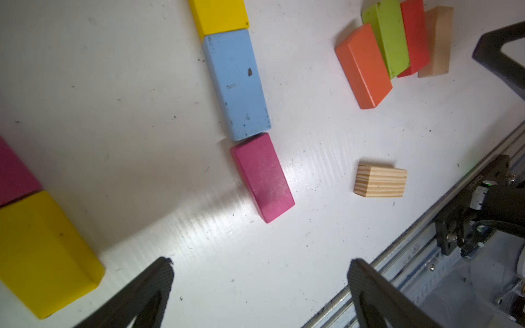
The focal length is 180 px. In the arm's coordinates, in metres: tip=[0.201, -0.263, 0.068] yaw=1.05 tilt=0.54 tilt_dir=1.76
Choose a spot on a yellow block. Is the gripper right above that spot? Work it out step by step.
Yellow block: pixel (218, 14)
Going straight down, the gripper lands at: (232, 222)
Offset right in the image ~ -0.011 m
Offset up in the image ~ 0.129 m
Image right, in the arm's axes = (cos(yaw), sin(yaw)) = (cos(1.05), sin(1.05)) = (0.498, 0.867)
Image up, in the arm's axes = (-sin(yaw), cos(yaw)) = (-0.867, 0.498)
Move = offset right * image right + offset up * image up = -0.011 * (0.498, 0.867) + 0.129 * (-0.867, 0.498) = (-0.117, 0.055) m
New position = tip + move = (0.201, -0.263) + (-0.117, 0.055) = (0.084, -0.208) m
Length of the move = sqrt((-0.117)**2 + 0.055**2) = 0.129 m
Lined up (within 0.02 m)? 0.129 >= 0.02, so no
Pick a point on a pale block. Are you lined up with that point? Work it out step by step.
Pale block: pixel (435, 42)
Going straight down, the gripper lands at: (232, 222)
Offset right in the image ~ 0.207 m
Offset up in the image ~ 0.150 m
Image right, in the arm's axes = (cos(yaw), sin(yaw)) = (cos(1.05), sin(1.05)) = (0.498, 0.867)
Image up, in the arm's axes = (-sin(yaw), cos(yaw)) = (-0.867, 0.498)
Move = offset right * image right + offset up * image up = 0.207 * (0.498, 0.867) + 0.150 * (-0.867, 0.498) = (-0.027, 0.254) m
New position = tip + move = (0.201, -0.263) + (-0.027, 0.254) = (0.174, -0.009) m
Length of the move = sqrt((-0.027)**2 + 0.254**2) = 0.255 m
Lined up (within 0.02 m)? 0.255 >= 0.02, so no
